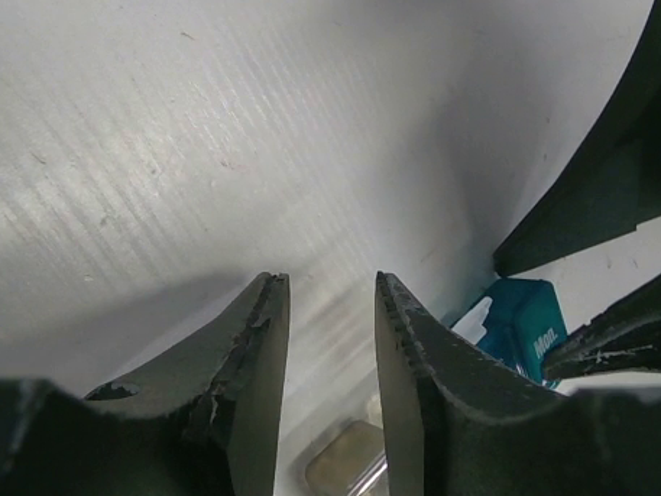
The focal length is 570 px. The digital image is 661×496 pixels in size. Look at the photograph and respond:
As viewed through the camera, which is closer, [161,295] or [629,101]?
[161,295]

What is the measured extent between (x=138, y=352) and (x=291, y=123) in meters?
0.076

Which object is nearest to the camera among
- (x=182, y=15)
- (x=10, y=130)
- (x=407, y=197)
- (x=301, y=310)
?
(x=10, y=130)

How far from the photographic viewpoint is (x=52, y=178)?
0.127 meters

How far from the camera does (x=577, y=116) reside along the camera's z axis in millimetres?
264

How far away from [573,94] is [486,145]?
7.2cm

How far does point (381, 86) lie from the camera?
0.187 metres

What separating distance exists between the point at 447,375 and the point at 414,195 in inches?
4.83

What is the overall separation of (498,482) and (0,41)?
128mm

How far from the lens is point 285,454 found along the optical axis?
0.170 metres

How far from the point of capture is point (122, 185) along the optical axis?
137mm

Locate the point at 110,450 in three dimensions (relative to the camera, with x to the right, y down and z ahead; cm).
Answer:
(-1.6, 1.5, 4.3)

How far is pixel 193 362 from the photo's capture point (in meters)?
0.087

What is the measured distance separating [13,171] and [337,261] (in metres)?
0.093

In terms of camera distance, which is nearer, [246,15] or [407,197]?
[246,15]

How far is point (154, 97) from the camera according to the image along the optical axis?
0.460 feet

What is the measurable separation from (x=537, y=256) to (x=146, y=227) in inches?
5.79

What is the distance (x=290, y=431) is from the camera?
170 millimetres

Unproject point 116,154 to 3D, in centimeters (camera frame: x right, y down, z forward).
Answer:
(-5.2, -2.3, 13.5)

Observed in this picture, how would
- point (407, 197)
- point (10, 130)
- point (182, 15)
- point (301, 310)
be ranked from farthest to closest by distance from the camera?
point (407, 197) → point (301, 310) → point (182, 15) → point (10, 130)

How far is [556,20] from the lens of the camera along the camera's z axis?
0.250 meters

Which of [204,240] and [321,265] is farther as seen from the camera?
[321,265]

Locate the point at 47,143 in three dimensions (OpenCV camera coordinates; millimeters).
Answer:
(-64, -24, 126)
